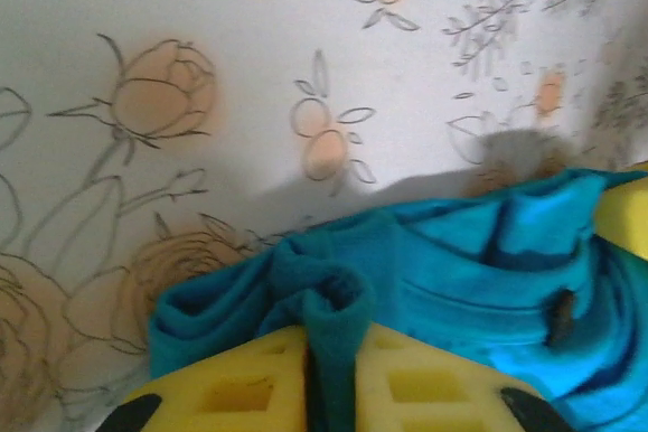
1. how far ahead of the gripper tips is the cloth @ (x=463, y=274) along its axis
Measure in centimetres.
3.3 centimeters
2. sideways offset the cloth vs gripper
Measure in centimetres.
3.9 centimeters right
